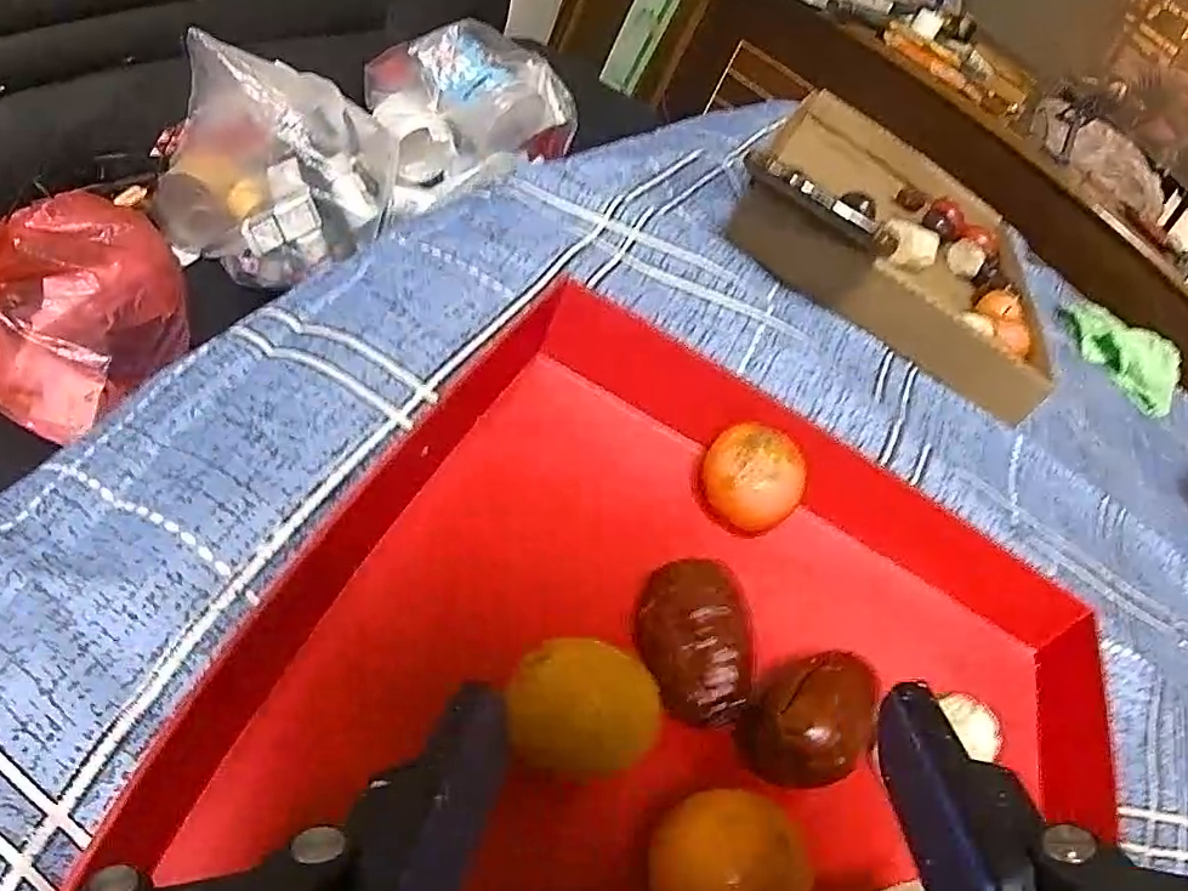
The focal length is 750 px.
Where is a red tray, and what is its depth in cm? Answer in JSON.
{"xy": [502, 533], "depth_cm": 19.9}
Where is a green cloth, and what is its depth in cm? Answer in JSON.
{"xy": [1121, 357], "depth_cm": 57.4}
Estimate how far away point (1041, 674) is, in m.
0.269
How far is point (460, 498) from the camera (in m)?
0.198
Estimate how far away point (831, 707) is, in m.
0.179
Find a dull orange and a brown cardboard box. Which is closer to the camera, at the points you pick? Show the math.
Dull orange: at (581, 705), depth ≈ 15.0 cm
Brown cardboard box: at (891, 278), depth ≈ 36.5 cm
Comparison: 15.0 < 36.5
Closer: dull orange
